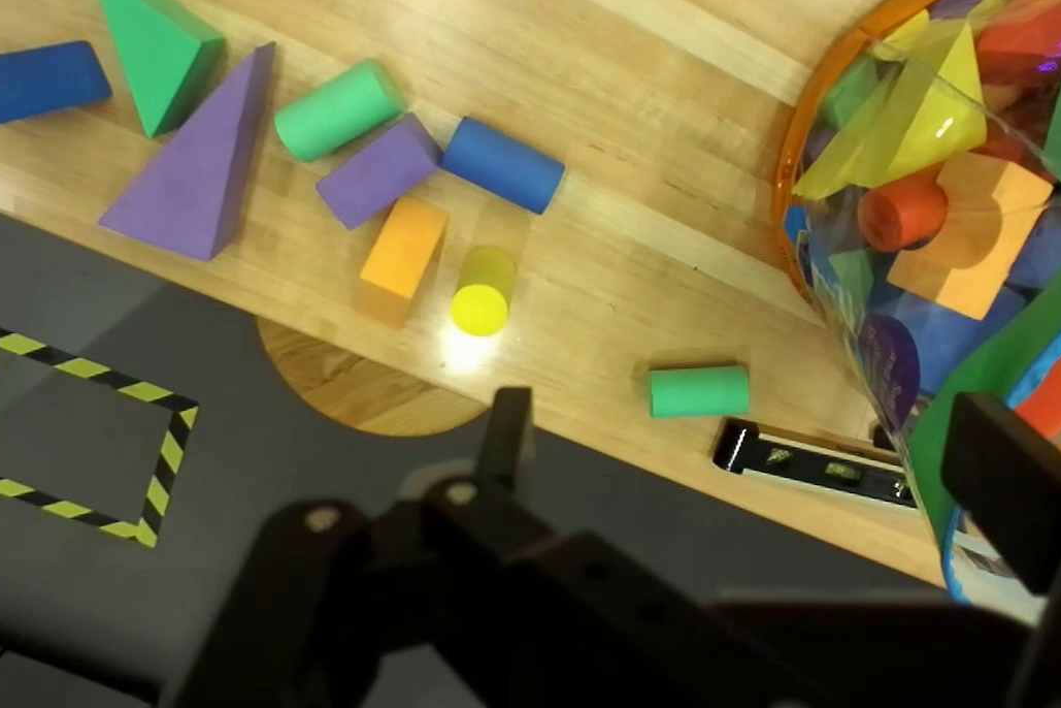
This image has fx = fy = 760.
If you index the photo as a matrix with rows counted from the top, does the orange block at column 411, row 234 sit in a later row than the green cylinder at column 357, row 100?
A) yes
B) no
A

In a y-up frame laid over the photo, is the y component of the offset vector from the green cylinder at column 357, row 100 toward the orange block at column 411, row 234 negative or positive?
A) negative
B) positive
A

